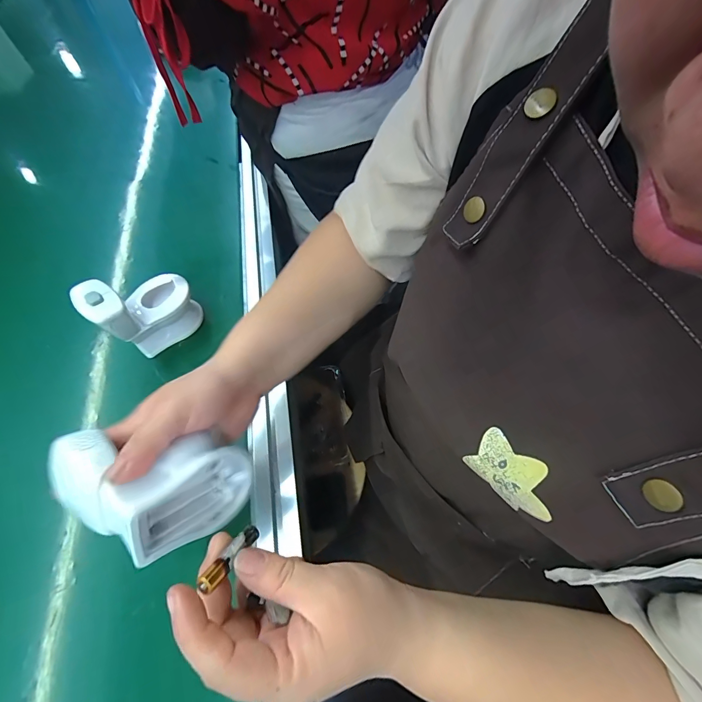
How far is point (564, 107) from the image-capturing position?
0.605 ft

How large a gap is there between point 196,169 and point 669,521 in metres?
1.254

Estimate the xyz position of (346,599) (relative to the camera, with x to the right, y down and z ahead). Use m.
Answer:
(-0.003, 0.135, 0.199)

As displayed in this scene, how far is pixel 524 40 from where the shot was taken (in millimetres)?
193

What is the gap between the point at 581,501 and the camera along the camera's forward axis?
0.212 metres

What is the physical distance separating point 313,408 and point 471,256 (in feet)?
1.353

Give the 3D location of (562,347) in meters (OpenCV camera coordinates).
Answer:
(0.125, -0.002, 0.217)

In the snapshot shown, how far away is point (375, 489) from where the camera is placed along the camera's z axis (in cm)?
53.2

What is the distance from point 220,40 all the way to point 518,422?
0.418 metres

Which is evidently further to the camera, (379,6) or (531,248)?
(379,6)

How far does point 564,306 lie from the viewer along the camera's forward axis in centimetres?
21.2

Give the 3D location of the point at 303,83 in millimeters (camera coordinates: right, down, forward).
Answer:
(-53, -300, 410)

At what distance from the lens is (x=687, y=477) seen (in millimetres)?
165

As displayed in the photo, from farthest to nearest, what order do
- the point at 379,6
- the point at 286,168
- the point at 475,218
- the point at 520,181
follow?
the point at 286,168, the point at 379,6, the point at 475,218, the point at 520,181

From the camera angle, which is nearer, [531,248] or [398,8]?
[531,248]

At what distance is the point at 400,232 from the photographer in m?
0.314

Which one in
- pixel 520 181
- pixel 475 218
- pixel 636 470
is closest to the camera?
pixel 636 470

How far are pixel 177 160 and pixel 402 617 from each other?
1239 millimetres

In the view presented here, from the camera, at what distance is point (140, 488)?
9.07 inches

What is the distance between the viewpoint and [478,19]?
0.212m

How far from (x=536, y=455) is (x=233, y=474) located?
21.0 centimetres

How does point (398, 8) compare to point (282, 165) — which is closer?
point (398, 8)

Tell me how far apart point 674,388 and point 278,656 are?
0.760ft
